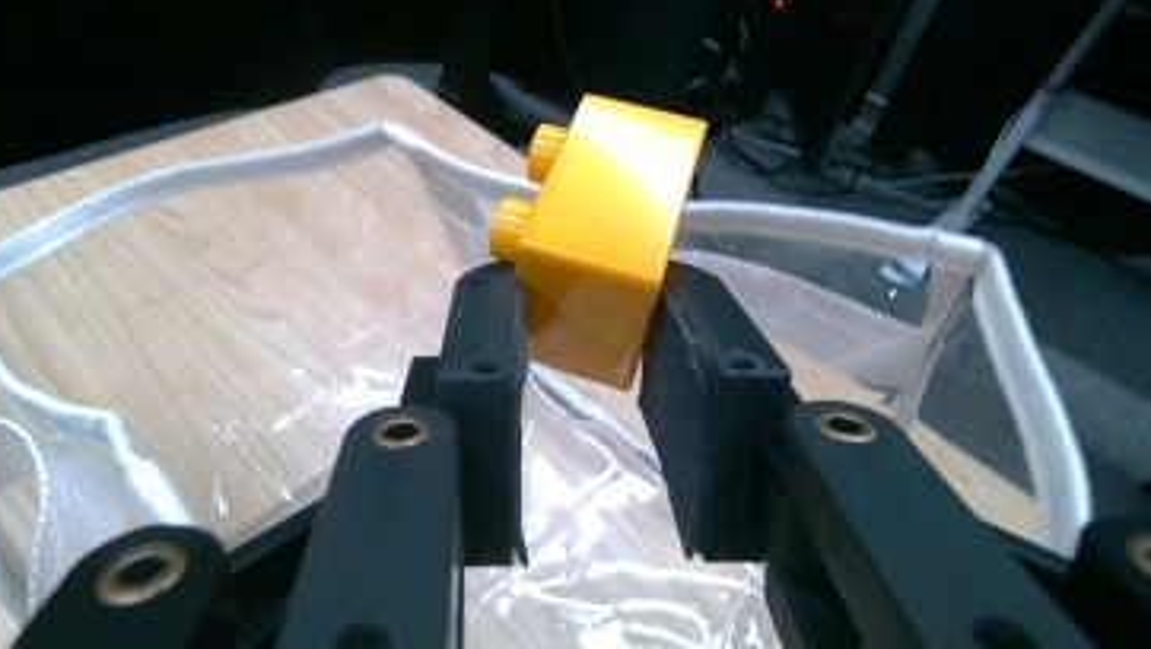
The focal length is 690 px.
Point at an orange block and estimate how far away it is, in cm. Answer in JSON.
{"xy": [602, 233], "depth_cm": 10.5}
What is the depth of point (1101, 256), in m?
1.737
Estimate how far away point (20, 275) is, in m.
0.400
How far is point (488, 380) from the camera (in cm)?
7.3
